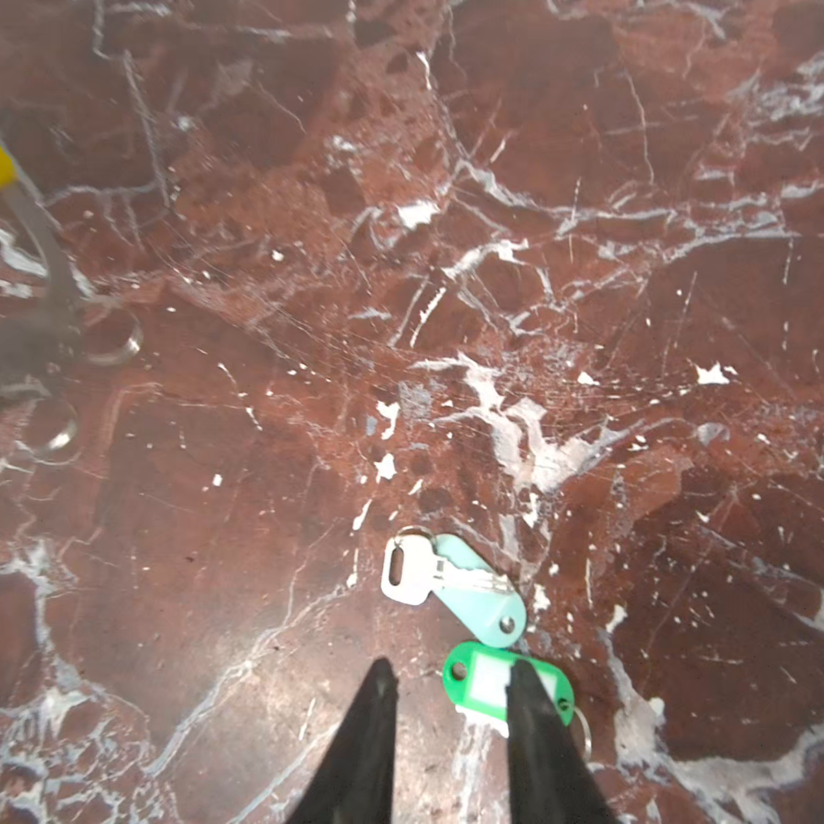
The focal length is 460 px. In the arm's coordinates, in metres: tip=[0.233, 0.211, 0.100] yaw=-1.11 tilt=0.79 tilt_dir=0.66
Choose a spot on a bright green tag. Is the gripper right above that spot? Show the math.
Bright green tag: at (481, 673)
Where the gripper would land: (486, 628)
Offset right in the image ≈ -0.003 m
Offset up in the image ≈ -0.014 m
Image right, in the arm's axes = (cos(yaw), sin(yaw)) = (cos(-1.11), sin(-1.11)) = (0.445, -0.896)
Image up, in the arm's axes = (-sin(yaw), cos(yaw)) = (0.896, 0.445)
Move = offset right · image right + offset up · image up = -0.003 · (0.445, -0.896) + (-0.014) · (0.896, 0.445) = (-0.014, -0.004) m
Target = tip + move = (0.233, 0.211) + (-0.014, -0.004) = (0.219, 0.207) m
Length of the move = √((-0.014)² + (-0.004)²) = 0.015 m
Lined up (within 0.02 m)? 0.015 < 0.02, so yes
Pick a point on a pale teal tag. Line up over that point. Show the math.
Pale teal tag: at (476, 596)
Where the gripper would land: (486, 628)
Offset right in the image ≈ -0.004 m
Offset up in the image ≈ 0.011 m
Image right, in the arm's axes = (cos(yaw), sin(yaw)) = (cos(-1.11), sin(-1.11)) = (0.445, -0.896)
Image up, in the arm's axes = (-sin(yaw), cos(yaw)) = (0.896, 0.445)
Move = offset right · image right + offset up · image up = -0.004 · (0.445, -0.896) + 0.011 · (0.896, 0.445) = (0.008, 0.008) m
Target = tip + move = (0.233, 0.211) + (0.008, 0.008) = (0.241, 0.219) m
Length of the move = √(0.008² + 0.008²) = 0.011 m
Lined up before moving (within 0.02 m)? 0.011 < 0.02, so yes
